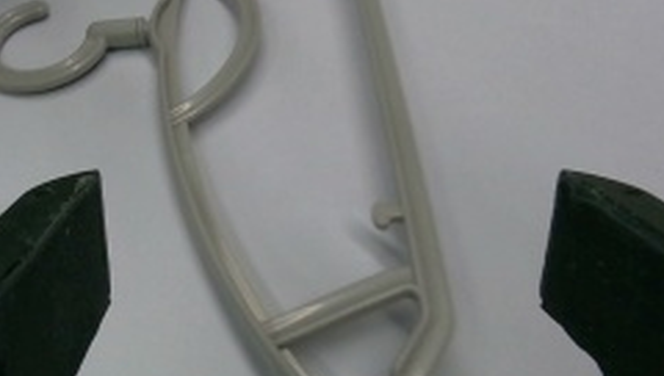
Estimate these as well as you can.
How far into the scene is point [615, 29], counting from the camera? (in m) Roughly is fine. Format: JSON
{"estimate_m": 0.30}
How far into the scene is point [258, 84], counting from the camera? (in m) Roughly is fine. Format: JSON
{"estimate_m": 0.26}
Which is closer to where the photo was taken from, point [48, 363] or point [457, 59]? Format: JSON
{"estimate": "point [48, 363]"}
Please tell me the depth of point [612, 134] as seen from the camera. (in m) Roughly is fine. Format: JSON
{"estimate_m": 0.26}
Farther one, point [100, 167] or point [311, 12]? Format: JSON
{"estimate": "point [311, 12]"}
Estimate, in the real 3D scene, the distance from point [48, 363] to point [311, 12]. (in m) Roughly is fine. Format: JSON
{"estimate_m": 0.25}
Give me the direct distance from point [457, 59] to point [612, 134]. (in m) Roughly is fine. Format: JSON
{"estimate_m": 0.07}
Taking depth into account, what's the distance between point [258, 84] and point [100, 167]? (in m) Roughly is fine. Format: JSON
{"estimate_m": 0.08}
